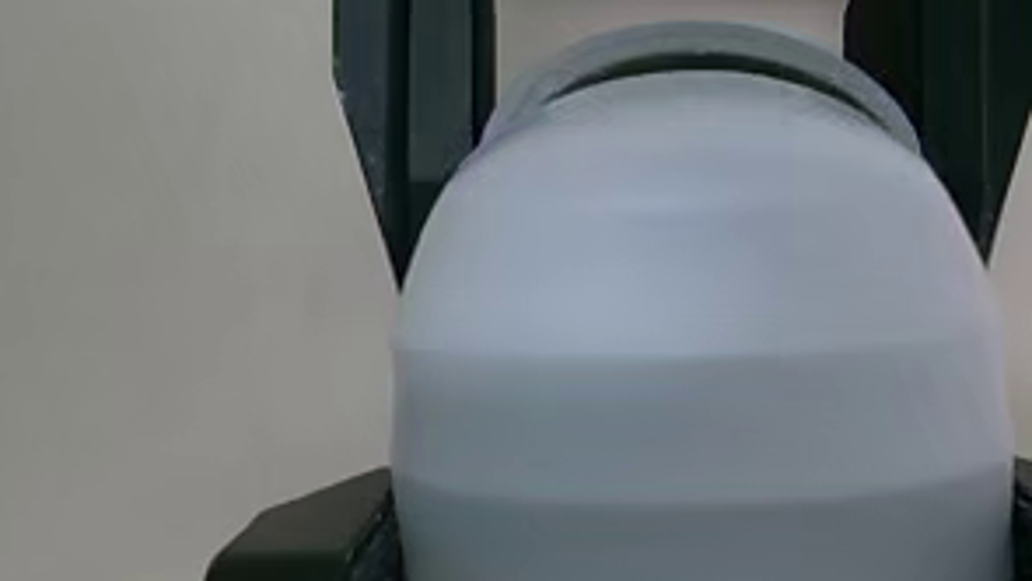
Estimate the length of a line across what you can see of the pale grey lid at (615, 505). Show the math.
Real size ≈ 3.9 cm
Endpoints: (397, 505), (1012, 505)
Apparent size = 1012 - 397 = 615 px
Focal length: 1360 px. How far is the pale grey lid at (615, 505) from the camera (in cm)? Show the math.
Depth = focal length · real size / apparent size = 1360 · 3.9 / 615 = 8.6 cm
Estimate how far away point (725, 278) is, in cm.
8.0
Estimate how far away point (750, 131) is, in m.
0.085
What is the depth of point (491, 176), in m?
0.089
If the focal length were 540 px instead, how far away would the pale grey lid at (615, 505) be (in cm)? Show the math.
Depth = focal length · real size / apparent size = 540 · 3.9 / 615 = 3.4 cm
